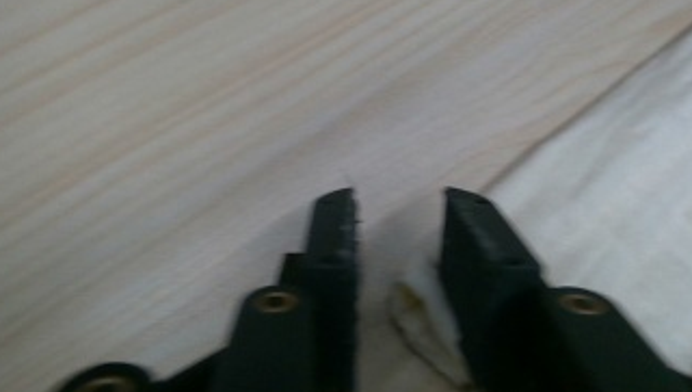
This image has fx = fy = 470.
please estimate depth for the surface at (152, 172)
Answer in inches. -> Approximately 5.0 in.
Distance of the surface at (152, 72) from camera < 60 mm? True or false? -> false
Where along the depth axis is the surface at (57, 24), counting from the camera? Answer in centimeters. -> 14.8 cm from the camera.
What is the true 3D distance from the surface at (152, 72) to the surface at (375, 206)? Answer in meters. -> Straight line: 0.078 m.
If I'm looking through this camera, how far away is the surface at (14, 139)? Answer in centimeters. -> 13.4 cm or so.
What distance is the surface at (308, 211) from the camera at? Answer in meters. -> It's 0.120 m away.
